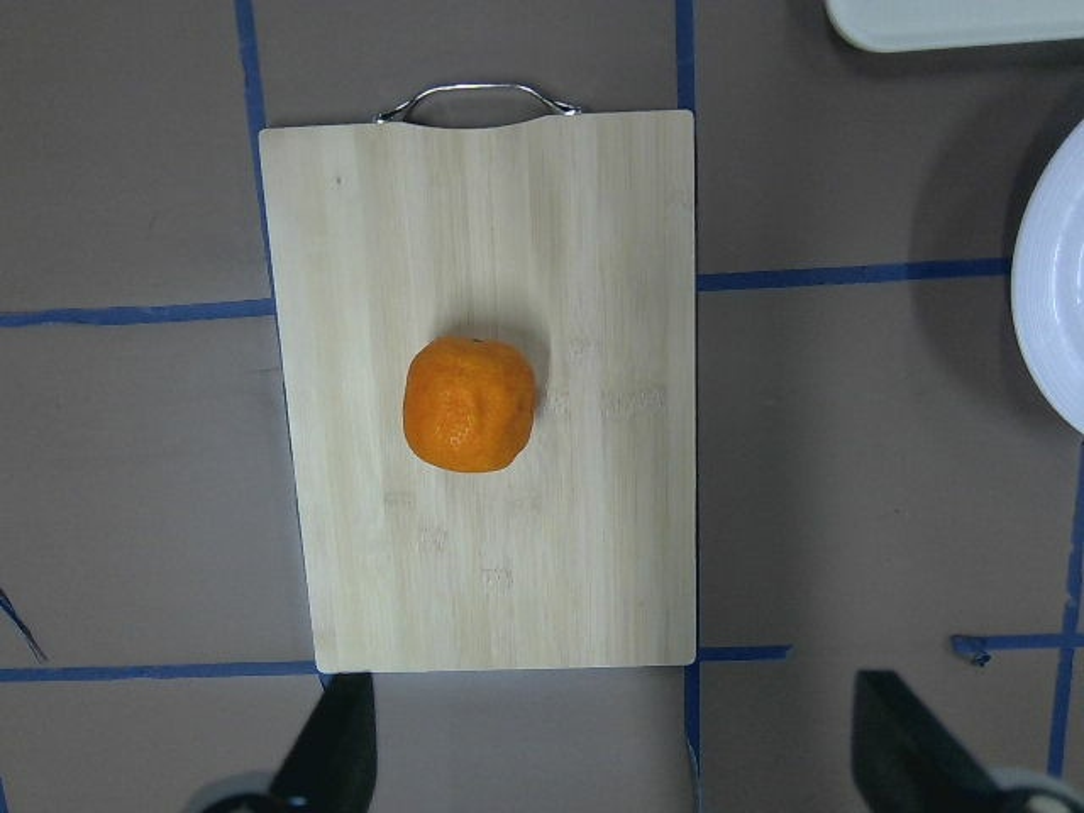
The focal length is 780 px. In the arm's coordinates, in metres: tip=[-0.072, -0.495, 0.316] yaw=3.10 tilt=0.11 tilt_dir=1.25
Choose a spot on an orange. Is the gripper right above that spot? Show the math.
Orange: at (468, 402)
Going straight down, the gripper lands at: (583, 397)
Error right in the picture ≈ -0.059 m
Error up in the picture ≈ 0.011 m
Picture right, in the arm's axes = (cos(yaw), sin(yaw)) = (cos(3.10), sin(3.10)) = (-0.999, 0.042)
Picture up, in the arm's axes = (-sin(yaw), cos(yaw)) = (-0.042, -0.999)
Move = error right × picture right + error up × picture up = -0.059 × (-0.999, 0.042) + 0.011 × (-0.042, -0.999) = (0.058, -0.013) m
New position = tip + move = (-0.072, -0.495) + (0.058, -0.013) = (-0.014, -0.508) m
Length of the move = √(0.058² + (-0.013)²) = 0.059 m
Lined up (within 0.02 m)? 0.059 ≥ 0.02, so no
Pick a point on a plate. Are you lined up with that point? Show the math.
Plate: at (1047, 258)
Going straight down, the gripper lands at: (583, 397)
Error right in the picture ≈ 0.248 m
Error up in the picture ≈ 0.079 m
Picture right, in the arm's axes = (cos(yaw), sin(yaw)) = (cos(3.10), sin(3.10)) = (-0.999, 0.042)
Picture up, in the arm's axes = (-sin(yaw), cos(yaw)) = (-0.042, -0.999)
Move = error right × picture right + error up × picture up = 0.248 × (-0.999, 0.042) + 0.079 × (-0.042, -0.999) = (-0.251, -0.069) m
New position = tip + move = (-0.072, -0.495) + (-0.251, -0.069) = (-0.323, -0.564) m
Length of the move = √((-0.251)² + (-0.069)²) = 0.260 m
Lined up (within 0.02 m)? 0.260 ≥ 0.02, so no
